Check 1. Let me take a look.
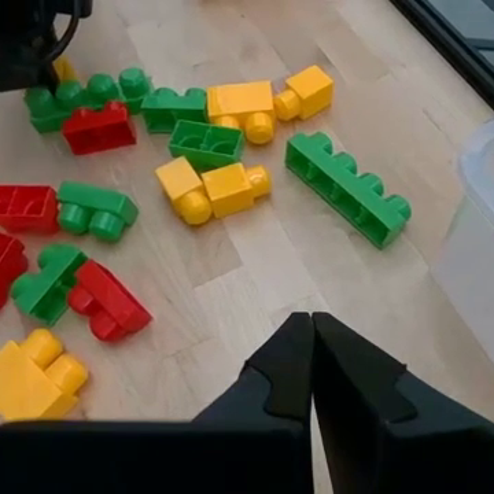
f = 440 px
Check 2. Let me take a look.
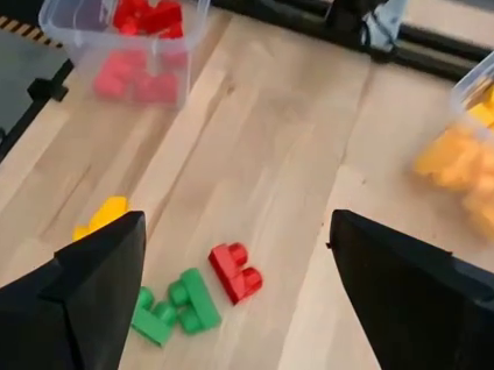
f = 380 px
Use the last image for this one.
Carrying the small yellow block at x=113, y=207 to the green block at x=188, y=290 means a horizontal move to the right in the frame.
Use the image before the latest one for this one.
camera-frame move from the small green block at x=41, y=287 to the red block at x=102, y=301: 0.05 meters right, 0.01 meters down and 0.00 meters back
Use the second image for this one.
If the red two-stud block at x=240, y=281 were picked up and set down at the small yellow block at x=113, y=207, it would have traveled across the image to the left.
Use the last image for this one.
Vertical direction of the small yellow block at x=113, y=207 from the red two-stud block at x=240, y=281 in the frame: up
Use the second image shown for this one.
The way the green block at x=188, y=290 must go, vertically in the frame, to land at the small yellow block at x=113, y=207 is up.
